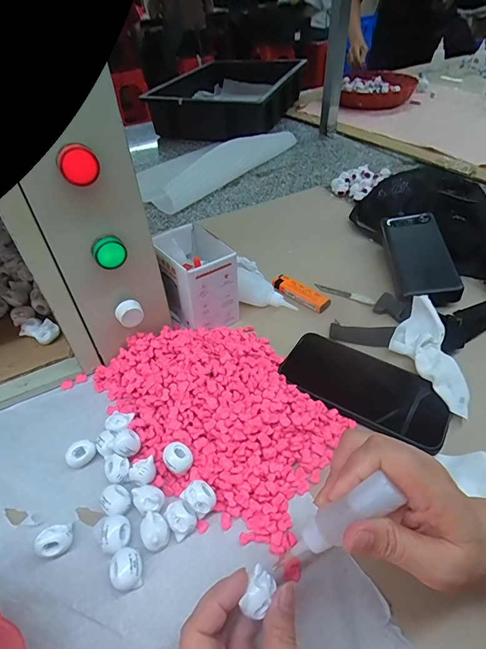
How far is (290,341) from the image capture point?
17.42 inches

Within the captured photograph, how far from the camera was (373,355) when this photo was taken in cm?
41.4

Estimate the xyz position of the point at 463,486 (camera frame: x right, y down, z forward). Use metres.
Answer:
(0.178, 0.131, 0.309)

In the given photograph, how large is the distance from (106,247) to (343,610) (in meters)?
0.33

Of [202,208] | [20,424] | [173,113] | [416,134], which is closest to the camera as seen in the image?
[20,424]

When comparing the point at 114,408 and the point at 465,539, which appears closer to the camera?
the point at 465,539

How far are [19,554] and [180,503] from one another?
128 mm

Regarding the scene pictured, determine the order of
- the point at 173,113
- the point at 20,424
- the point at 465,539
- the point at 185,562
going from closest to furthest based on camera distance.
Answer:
the point at 465,539 < the point at 185,562 < the point at 20,424 < the point at 173,113

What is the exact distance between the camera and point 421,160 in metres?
0.84

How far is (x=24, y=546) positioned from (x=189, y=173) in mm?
744

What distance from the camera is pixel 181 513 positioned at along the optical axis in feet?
0.96

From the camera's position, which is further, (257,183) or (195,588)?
(257,183)

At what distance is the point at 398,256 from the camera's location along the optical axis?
539 mm

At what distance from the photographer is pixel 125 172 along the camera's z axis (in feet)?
1.03

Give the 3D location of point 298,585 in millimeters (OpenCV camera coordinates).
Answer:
(39, 184, 270)

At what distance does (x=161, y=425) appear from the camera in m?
0.34

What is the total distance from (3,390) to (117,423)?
0.463 feet

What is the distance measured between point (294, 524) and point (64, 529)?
0.579 ft

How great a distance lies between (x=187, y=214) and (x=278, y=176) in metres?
0.23

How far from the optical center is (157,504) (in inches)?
11.96

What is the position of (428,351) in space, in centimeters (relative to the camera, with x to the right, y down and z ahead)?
(19.5, 2.8, 40.3)

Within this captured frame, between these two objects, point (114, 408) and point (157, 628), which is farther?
point (114, 408)

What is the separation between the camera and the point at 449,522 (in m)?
0.20
